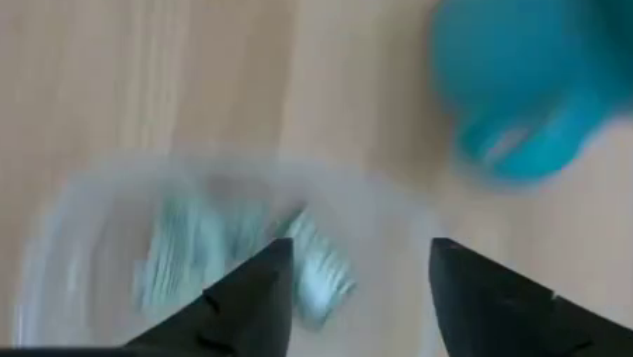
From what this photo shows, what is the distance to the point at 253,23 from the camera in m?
0.20

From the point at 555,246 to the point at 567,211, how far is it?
24 mm

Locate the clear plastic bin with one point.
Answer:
(77, 276)

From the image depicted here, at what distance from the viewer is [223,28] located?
200mm

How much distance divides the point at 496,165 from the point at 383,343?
10.2 centimetres

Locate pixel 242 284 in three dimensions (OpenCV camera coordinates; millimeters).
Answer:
(-13, 18, 78)

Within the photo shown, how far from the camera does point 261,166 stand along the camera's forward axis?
0.668ft

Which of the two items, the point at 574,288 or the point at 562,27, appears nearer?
the point at 562,27

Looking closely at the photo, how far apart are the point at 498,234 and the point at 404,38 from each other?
121 millimetres

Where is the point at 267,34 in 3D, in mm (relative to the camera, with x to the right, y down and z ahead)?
(-23, -66, 208)

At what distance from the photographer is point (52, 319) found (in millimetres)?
168

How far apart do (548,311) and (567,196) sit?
0.805 feet

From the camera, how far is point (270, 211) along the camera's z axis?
0.20 m

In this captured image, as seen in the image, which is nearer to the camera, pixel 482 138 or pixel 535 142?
pixel 535 142

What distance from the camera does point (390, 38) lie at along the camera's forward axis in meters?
0.23

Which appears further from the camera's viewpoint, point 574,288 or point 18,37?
point 574,288

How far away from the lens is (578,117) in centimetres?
17.2

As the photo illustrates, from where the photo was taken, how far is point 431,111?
0.24 meters
